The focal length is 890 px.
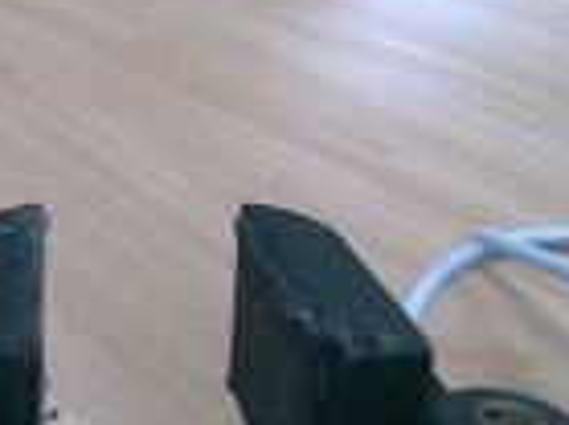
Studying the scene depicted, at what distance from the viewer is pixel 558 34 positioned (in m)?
0.405

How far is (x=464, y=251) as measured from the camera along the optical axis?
28.0cm

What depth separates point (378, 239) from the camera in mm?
284

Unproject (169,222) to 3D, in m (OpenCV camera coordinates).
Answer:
(-0.035, 0.003, 0.273)

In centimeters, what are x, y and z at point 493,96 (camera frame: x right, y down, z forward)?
(7.4, -4.3, 35.9)

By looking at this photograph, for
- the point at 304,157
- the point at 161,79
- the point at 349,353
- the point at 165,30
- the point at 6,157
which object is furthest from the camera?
the point at 165,30

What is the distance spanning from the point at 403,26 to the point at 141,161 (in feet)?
0.487

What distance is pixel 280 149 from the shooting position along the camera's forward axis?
12.24 inches

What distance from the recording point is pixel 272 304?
90mm

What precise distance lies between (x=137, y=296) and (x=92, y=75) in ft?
0.376

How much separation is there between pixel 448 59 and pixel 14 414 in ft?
1.067

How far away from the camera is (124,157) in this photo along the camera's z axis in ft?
0.965

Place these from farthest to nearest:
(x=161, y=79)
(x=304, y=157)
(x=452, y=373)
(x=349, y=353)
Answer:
(x=161, y=79) → (x=304, y=157) → (x=452, y=373) → (x=349, y=353)

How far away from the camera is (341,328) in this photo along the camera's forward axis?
0.080 m

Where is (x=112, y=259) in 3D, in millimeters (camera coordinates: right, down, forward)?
(-50, 14, 256)

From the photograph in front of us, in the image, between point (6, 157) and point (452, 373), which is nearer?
point (452, 373)

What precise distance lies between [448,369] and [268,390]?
163 mm

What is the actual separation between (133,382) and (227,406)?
0.96 inches

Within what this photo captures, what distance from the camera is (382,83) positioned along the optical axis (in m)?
0.354

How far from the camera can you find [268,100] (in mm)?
333

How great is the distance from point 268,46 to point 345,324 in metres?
0.292

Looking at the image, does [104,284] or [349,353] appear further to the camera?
[104,284]
